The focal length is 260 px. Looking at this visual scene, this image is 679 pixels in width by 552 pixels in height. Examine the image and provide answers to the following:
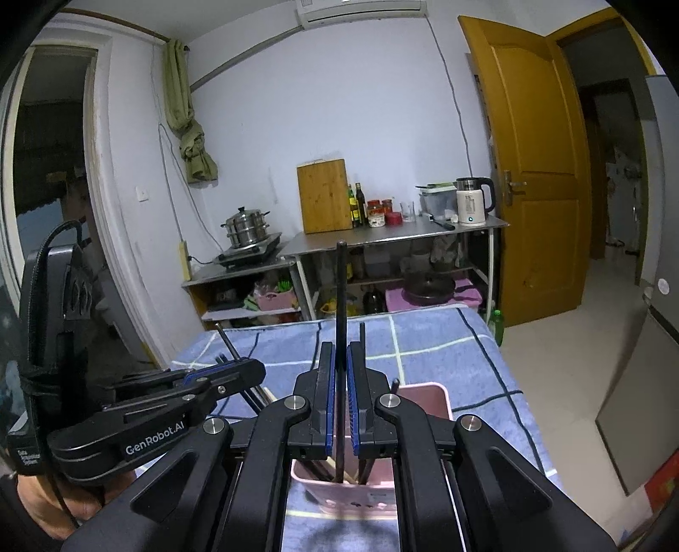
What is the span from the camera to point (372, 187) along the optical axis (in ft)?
5.008

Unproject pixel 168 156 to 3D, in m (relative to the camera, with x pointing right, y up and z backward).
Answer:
(-1.058, 0.808, -1.242)

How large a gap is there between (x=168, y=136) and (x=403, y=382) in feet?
6.004

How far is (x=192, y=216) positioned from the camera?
1.492 meters

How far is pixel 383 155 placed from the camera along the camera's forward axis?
144.1 cm

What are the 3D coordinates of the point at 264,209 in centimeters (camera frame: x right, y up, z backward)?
(-48.2, 51.1, -165.0)

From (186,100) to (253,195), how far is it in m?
0.855

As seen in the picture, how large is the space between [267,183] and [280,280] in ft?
2.233

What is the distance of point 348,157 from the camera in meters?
1.471

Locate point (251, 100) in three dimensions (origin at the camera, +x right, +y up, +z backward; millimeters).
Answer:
(-566, 1226, -1345)

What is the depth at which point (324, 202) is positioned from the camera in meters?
1.544

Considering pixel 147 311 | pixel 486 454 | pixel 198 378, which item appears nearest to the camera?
pixel 486 454

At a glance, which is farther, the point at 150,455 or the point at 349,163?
the point at 349,163

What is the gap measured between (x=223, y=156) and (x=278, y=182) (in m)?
0.453

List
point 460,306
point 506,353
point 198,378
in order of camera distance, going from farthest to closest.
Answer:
point 506,353, point 460,306, point 198,378

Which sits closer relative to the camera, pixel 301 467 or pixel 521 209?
pixel 301 467

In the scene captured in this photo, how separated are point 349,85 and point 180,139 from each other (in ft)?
3.823

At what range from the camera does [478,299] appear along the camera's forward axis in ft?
4.200

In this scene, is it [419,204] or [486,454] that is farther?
[419,204]

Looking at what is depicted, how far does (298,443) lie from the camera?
6.7 centimetres

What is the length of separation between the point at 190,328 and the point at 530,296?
212.5cm

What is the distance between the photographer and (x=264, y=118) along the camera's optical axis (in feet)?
4.596

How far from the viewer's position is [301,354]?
1.784 feet
